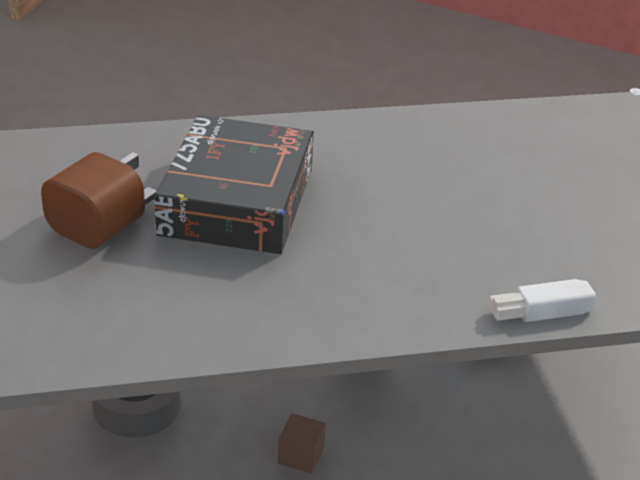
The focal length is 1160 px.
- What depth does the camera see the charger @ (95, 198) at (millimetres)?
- ~593 mm
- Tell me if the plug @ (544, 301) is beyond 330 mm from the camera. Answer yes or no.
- Yes
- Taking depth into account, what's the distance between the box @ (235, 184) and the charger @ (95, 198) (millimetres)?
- ~75 mm
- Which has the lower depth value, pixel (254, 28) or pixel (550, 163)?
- Pixel (550, 163)
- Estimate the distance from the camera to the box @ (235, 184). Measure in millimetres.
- ~619 mm
